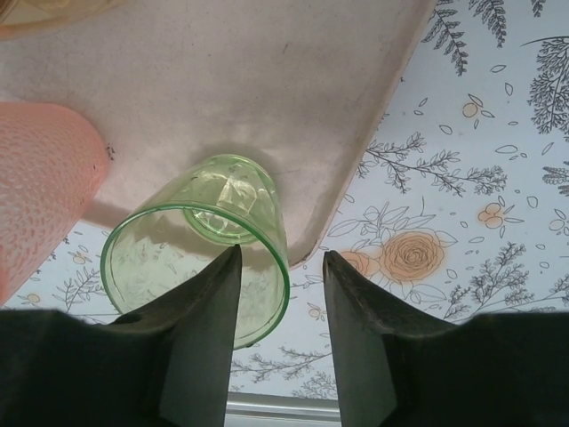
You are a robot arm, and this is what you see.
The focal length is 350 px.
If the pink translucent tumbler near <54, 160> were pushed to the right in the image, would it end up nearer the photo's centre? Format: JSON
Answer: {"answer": "yes"}
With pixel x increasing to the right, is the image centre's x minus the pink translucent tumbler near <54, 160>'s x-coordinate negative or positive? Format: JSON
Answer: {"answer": "positive"}
